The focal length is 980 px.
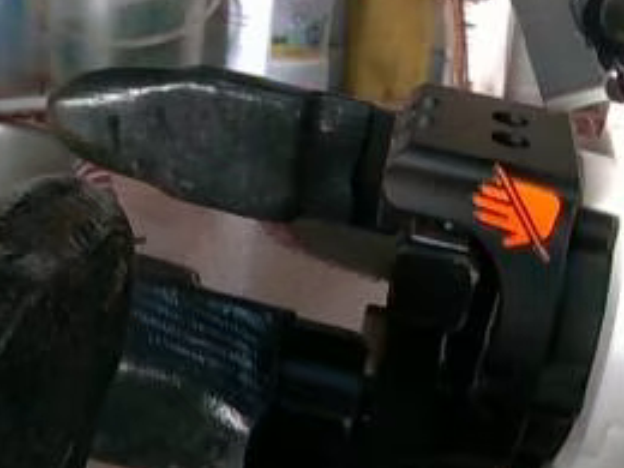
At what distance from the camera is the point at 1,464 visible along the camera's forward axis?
0.071 m

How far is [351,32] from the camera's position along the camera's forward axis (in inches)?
29.77

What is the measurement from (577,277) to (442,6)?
2.183 ft

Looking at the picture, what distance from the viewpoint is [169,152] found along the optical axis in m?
0.180

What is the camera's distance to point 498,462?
14.0 cm

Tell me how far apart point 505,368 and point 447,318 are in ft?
0.034

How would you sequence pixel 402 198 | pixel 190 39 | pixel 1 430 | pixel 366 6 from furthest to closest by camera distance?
1. pixel 366 6
2. pixel 190 39
3. pixel 402 198
4. pixel 1 430

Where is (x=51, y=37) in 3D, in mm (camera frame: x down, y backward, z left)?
(-131, -634, 171)

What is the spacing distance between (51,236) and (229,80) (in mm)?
95

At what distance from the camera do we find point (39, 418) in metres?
0.077

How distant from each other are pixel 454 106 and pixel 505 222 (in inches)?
1.27

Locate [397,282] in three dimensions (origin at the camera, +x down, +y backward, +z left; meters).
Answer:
(0.006, -0.130, -0.011)

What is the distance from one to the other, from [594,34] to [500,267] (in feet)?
0.109

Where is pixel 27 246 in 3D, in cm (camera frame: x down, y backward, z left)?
(0.1, -8.2, 2.4)

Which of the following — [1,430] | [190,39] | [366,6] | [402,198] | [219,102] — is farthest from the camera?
[366,6]

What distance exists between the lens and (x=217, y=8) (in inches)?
26.38

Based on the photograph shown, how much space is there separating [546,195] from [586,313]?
0.018 m

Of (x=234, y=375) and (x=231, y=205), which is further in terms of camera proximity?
(x=231, y=205)

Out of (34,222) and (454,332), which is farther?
(454,332)

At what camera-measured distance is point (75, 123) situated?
0.589ft

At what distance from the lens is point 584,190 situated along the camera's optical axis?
0.435 ft

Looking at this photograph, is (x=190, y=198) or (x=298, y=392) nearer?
(x=298, y=392)

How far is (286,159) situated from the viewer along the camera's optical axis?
0.581 feet
